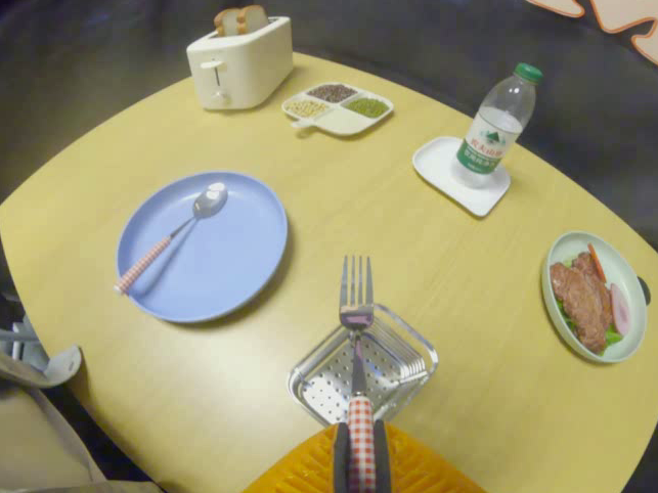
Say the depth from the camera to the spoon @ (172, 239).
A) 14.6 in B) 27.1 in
A)
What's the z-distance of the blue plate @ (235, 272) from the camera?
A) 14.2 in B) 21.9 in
A)
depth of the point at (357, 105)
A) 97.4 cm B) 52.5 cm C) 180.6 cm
B)
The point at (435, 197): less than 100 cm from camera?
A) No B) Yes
B)
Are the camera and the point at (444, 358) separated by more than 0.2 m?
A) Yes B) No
A)
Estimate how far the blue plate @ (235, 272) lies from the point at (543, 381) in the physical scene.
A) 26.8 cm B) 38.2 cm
B)
